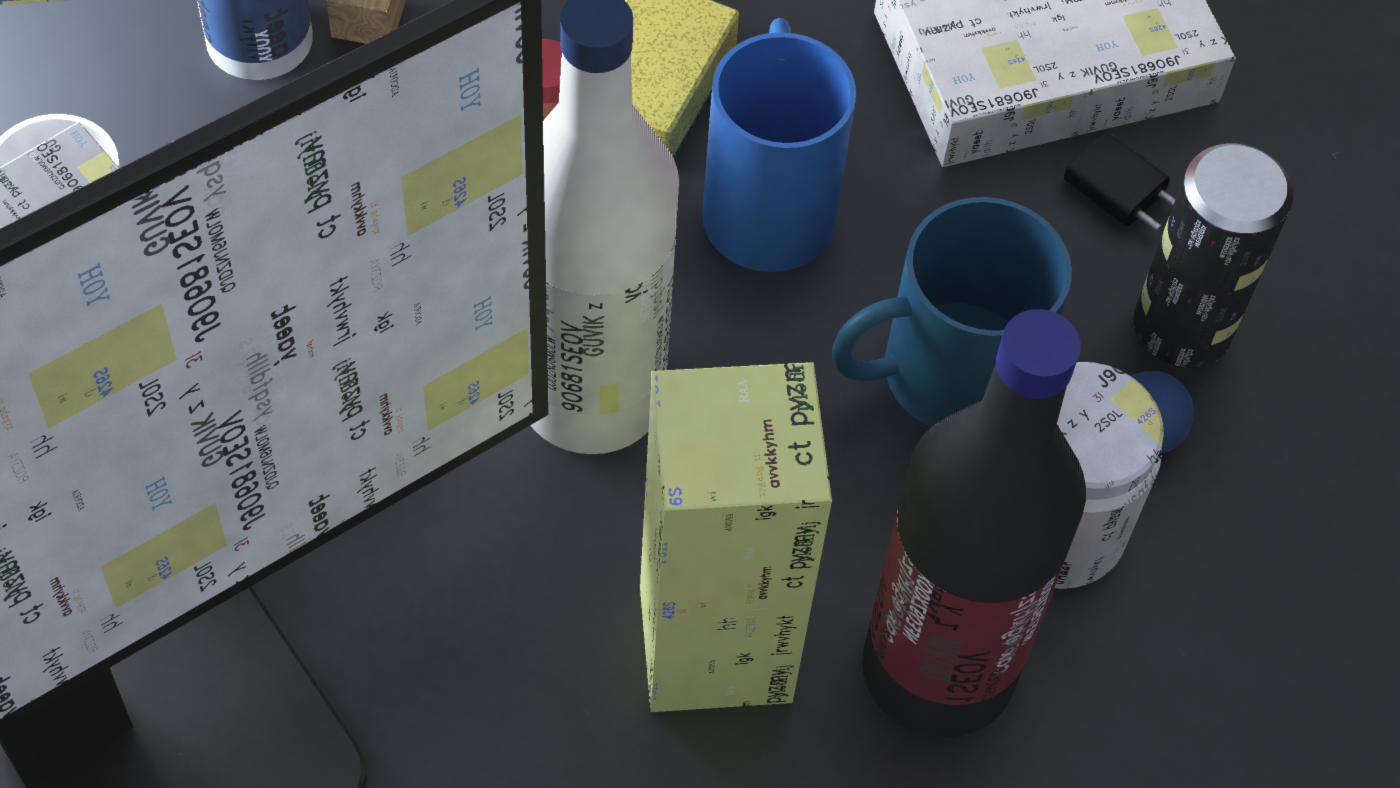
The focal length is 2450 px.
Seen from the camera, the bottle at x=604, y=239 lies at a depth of forty-three inches.
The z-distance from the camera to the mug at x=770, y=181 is forty-nine inches.
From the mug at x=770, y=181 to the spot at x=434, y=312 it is eleven inches.
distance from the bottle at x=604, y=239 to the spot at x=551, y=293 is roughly two inches
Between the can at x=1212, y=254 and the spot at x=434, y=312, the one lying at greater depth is the can at x=1212, y=254.
